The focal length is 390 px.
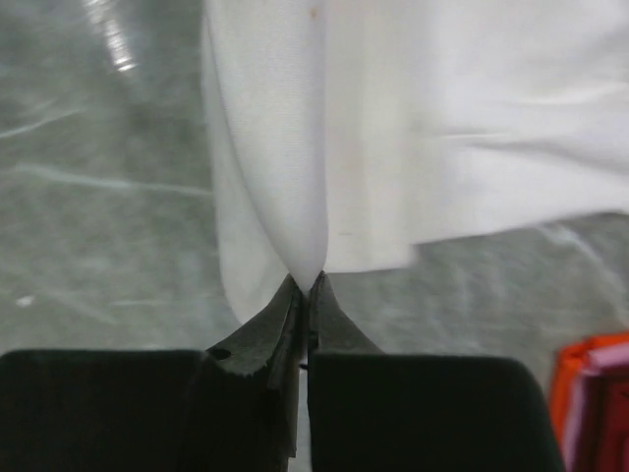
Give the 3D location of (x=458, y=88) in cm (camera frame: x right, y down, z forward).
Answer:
(8.3, -8.8, 23.3)

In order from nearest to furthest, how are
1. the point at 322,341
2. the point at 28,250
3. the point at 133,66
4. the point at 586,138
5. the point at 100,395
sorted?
the point at 100,395, the point at 322,341, the point at 133,66, the point at 28,250, the point at 586,138

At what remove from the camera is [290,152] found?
0.179 metres

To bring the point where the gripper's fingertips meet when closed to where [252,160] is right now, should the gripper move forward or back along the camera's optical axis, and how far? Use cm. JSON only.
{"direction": "forward", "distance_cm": 3.0}

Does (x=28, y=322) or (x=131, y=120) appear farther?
(x=28, y=322)

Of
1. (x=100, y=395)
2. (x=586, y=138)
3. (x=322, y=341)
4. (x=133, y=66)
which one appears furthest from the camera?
(x=586, y=138)

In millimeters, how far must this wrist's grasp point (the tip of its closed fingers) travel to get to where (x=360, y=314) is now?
133

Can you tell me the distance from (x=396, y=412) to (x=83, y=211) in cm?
24.2

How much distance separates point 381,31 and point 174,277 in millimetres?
192

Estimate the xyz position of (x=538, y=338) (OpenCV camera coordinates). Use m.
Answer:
(0.172, 0.083, 0.305)

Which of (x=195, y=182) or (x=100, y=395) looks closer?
(x=100, y=395)

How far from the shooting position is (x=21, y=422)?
0.030 m

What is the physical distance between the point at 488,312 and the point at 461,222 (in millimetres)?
78

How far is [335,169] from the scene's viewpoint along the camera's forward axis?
0.237m

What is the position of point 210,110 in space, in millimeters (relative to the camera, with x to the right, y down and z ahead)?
(-63, -69, 216)

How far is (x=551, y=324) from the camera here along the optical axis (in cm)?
30.2

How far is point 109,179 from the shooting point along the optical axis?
219 mm

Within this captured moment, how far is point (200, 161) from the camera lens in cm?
22.4

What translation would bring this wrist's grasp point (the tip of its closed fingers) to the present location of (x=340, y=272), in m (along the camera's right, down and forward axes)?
(0.018, 0.008, 0.111)

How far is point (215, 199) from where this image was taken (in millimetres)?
232

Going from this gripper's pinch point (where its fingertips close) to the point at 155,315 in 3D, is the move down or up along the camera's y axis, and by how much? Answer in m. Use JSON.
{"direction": "down", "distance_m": 0.034}

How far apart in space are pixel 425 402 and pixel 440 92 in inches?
9.18

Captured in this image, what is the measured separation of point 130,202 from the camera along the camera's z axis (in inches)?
8.86

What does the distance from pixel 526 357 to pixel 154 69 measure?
333 mm

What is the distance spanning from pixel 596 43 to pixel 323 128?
17.9cm

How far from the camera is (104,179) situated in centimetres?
21.9
